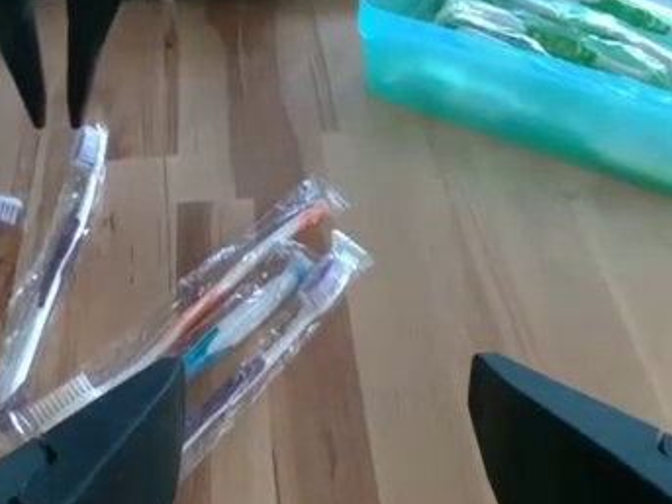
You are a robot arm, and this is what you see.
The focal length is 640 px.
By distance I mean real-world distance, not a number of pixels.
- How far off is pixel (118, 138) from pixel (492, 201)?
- approximately 9.0 inches
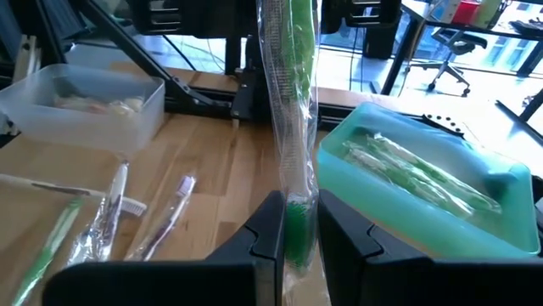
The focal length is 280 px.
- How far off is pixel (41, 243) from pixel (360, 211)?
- approximately 14.4 inches
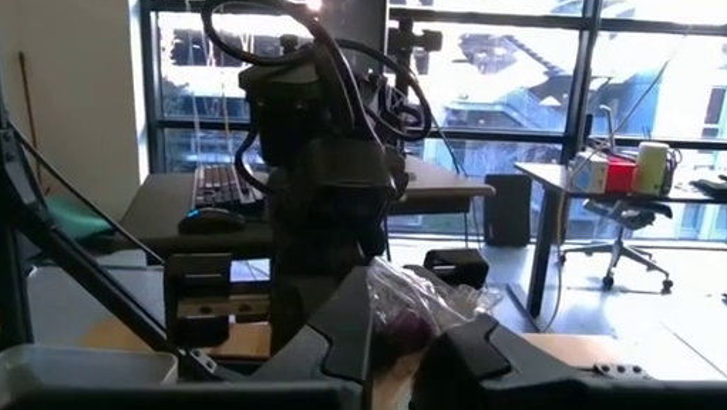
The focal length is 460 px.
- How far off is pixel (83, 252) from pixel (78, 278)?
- approximately 1.0 inches
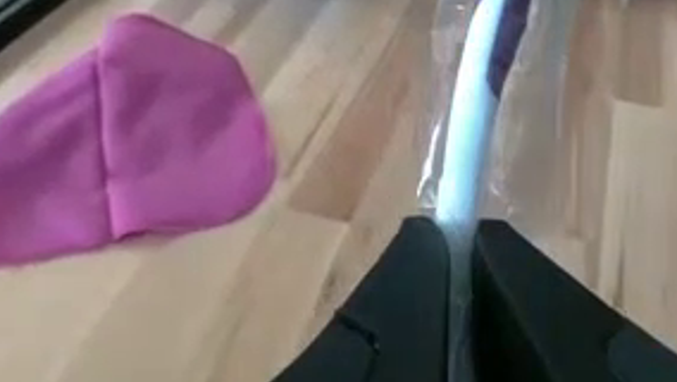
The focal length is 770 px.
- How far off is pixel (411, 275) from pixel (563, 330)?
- approximately 0.8 inches
